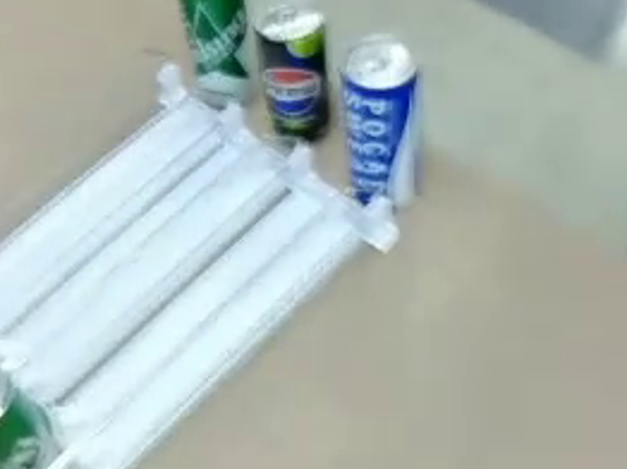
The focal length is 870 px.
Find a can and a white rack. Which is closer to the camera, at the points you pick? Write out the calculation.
Can: at (381, 108), depth ≈ 55.7 cm
White rack: at (132, 293), depth ≈ 62.3 cm
Comparison: 55.7 < 62.3
Answer: can
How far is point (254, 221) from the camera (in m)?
0.649
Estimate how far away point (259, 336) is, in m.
0.596
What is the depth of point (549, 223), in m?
0.624
